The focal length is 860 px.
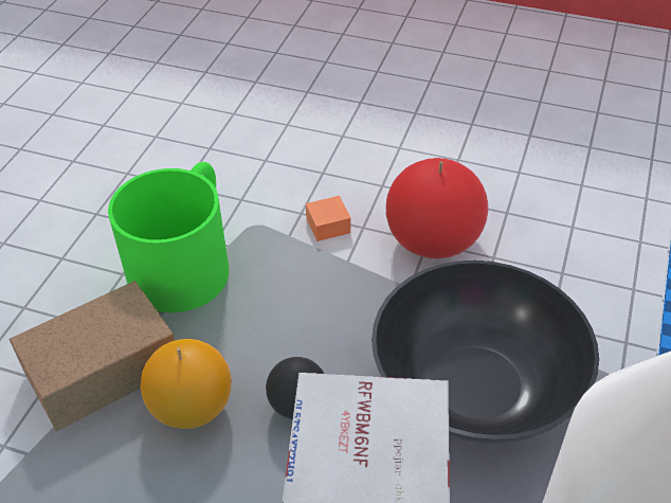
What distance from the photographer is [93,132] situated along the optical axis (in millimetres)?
830

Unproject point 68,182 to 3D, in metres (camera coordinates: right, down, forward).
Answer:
(-0.241, -0.062, 0.780)

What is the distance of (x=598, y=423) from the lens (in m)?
0.305

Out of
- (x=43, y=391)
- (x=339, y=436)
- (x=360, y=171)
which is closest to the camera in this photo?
(x=339, y=436)

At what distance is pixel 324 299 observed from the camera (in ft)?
2.216

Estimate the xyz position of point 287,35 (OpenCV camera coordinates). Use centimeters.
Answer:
(-5.2, -23.5, 94.6)

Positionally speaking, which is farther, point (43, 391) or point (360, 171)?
point (360, 171)

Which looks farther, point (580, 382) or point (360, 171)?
point (360, 171)

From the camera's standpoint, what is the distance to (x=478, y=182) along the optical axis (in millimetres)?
678

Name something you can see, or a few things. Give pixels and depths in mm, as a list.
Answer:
- box (91, 353): 590 mm
- mug (165, 215): 699 mm
- bowl (489, 347): 635 mm

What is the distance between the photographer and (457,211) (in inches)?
25.85

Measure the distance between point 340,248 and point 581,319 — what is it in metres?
0.213

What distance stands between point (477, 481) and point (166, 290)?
10.47 inches

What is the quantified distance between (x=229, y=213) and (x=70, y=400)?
23.1 cm

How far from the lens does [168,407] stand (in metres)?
0.559

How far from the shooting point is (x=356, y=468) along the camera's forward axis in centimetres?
35.2

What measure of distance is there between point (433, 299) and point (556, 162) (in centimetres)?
23.4

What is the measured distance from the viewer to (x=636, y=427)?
28.7 centimetres
